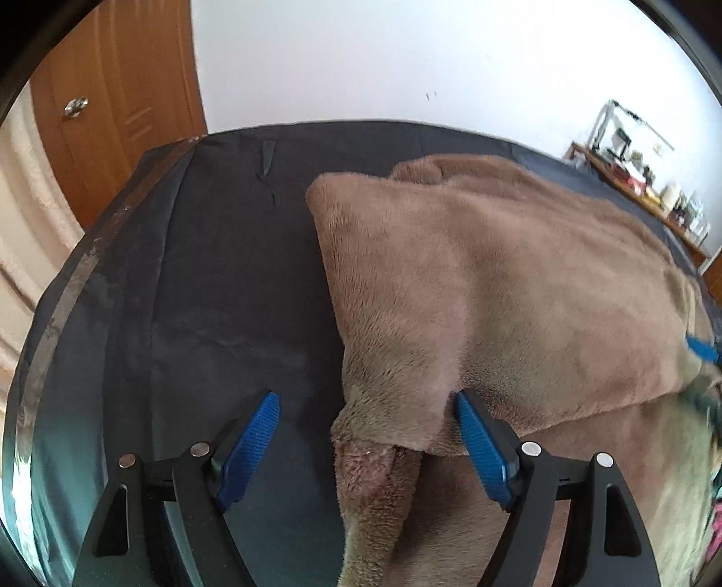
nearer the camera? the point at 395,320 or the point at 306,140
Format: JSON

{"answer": "point at 395,320"}

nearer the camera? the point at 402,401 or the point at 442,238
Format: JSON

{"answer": "point at 402,401"}

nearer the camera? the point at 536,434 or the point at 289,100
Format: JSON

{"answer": "point at 536,434"}

